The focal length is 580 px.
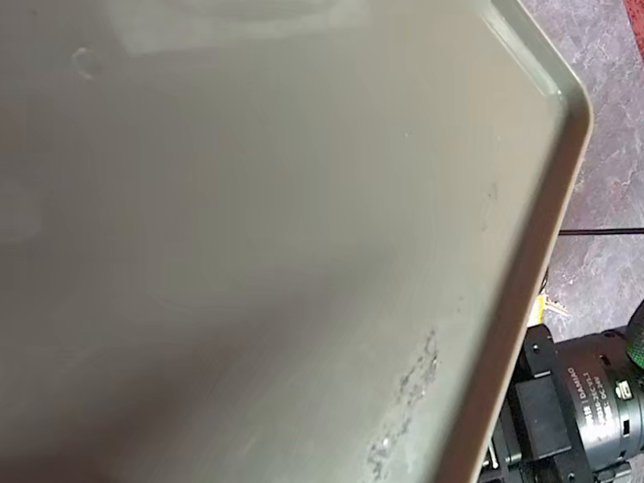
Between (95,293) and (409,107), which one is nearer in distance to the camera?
(95,293)

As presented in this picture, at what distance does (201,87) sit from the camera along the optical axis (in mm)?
121

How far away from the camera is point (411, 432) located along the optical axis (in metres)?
0.14

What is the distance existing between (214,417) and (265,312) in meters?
0.02

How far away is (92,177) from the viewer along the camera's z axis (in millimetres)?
111

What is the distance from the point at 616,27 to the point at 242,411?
0.64 meters

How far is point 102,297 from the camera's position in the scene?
0.359 ft

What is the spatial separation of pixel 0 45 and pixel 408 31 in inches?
3.37

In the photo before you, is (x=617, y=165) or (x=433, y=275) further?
(x=617, y=165)

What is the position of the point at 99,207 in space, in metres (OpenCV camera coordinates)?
(-0.036, -0.006, 0.111)

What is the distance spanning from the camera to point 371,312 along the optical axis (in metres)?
0.13

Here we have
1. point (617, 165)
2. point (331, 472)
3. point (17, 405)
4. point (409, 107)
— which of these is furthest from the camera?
point (617, 165)

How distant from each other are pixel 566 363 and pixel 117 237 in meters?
0.20

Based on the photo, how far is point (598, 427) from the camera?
0.23 meters

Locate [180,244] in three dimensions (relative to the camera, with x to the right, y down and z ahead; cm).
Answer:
(-2.4, 0.0, 11.6)

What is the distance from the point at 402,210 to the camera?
0.14 m

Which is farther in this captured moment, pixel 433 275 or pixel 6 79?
pixel 433 275

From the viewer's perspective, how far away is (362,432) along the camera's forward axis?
0.424 feet

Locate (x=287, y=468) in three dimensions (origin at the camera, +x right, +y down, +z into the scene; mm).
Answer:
(-5, 41, 120)

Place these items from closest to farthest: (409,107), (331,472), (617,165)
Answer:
(331,472), (409,107), (617,165)

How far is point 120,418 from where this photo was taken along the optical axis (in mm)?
108
